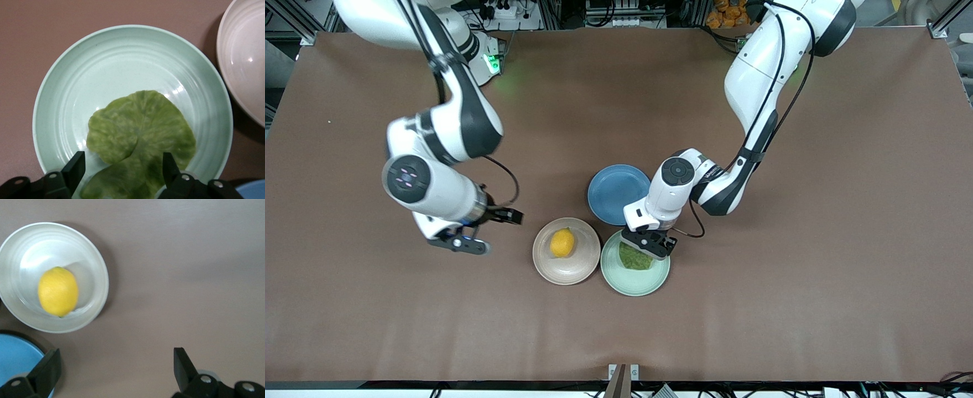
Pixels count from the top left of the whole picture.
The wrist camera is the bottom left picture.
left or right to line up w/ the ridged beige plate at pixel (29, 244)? left
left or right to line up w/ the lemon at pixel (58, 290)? left
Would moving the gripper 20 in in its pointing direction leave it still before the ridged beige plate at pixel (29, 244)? no
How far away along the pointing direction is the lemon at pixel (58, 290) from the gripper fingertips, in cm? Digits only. 13.1
